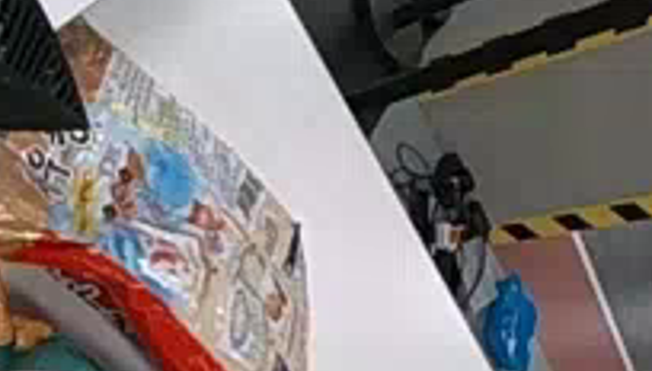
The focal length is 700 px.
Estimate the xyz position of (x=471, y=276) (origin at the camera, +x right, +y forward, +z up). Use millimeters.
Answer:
(466, 2229, -296)

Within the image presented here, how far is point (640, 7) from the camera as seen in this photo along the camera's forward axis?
3.823 feet

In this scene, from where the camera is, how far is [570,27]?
1227 millimetres

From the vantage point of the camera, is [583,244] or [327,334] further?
[583,244]

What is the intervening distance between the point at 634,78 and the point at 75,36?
6.361ft

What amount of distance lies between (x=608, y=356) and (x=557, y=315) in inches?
31.00

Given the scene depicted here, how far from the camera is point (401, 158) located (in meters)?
2.13

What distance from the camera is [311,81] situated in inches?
20.38

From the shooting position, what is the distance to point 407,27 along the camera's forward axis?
7.455 feet

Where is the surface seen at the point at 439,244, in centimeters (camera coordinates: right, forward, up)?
(34.3, 211.1, -18.3)

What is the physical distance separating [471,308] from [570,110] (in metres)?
0.69

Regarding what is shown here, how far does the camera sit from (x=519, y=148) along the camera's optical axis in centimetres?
226.4

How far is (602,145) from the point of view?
2.16 meters

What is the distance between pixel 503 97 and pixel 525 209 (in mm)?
426

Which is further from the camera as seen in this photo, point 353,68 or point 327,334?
point 353,68

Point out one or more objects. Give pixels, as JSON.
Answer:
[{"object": "glossy beige snack bag", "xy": [225, 247]}]

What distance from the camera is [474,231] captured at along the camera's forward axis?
7.619ft
